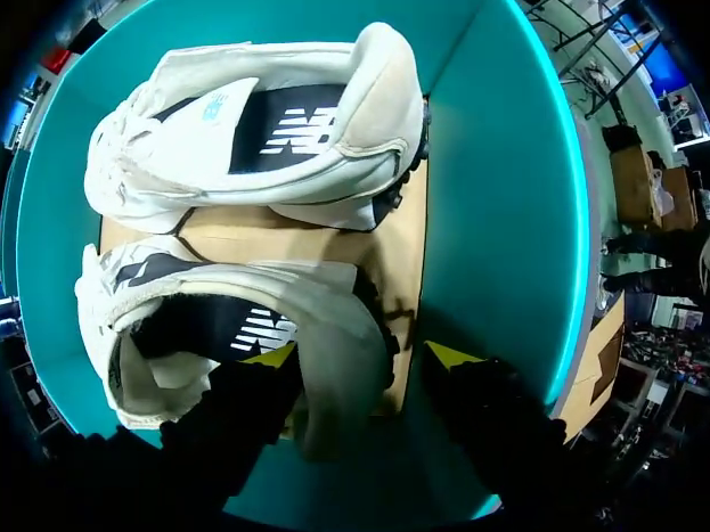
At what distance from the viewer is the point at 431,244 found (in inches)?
6.44

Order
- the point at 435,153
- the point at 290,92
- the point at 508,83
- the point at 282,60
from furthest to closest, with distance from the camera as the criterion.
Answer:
the point at 435,153
the point at 290,92
the point at 282,60
the point at 508,83

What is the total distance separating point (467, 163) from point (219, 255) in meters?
0.19

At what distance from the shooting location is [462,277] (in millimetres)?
116

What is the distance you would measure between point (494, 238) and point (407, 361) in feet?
0.43

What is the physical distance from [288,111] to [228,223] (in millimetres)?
100

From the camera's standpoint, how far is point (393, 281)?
17.9 cm

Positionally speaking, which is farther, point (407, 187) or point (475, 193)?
point (407, 187)

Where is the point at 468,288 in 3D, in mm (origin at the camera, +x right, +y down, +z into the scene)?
(55, 11, 109)

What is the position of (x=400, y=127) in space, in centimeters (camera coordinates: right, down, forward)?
(1.5, -4.8, 7.2)

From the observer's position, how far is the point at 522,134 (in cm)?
6.3

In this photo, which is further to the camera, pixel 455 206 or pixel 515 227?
pixel 455 206

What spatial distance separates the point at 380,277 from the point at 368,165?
10.6 centimetres

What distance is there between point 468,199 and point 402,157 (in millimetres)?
45

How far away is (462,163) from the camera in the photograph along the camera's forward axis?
0.383 ft

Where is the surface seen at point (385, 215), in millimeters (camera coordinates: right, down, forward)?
(21, -34, 161)

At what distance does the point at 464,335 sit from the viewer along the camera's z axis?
10.7cm

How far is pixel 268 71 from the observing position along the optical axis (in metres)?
0.09

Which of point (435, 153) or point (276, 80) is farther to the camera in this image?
point (435, 153)

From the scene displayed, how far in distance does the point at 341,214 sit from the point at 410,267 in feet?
0.22

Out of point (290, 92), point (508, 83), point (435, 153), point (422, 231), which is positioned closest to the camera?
point (508, 83)

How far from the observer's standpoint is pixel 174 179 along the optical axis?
6.8 centimetres

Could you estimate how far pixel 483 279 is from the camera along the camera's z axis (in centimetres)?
9.5
